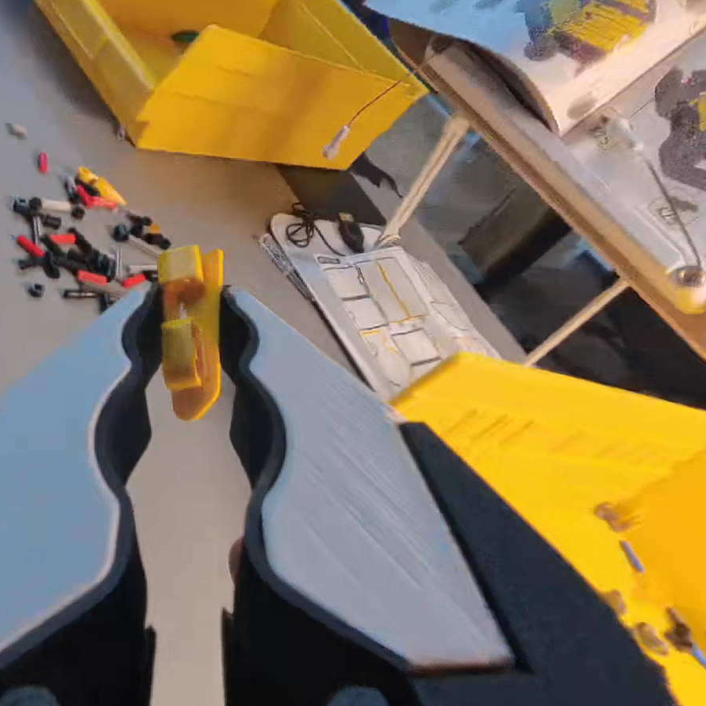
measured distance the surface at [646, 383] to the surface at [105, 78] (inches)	76.8
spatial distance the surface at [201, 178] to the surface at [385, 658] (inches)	17.7
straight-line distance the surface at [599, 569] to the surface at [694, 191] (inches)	9.2
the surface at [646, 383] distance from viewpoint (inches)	82.5
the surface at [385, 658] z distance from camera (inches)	2.6
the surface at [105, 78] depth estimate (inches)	16.5
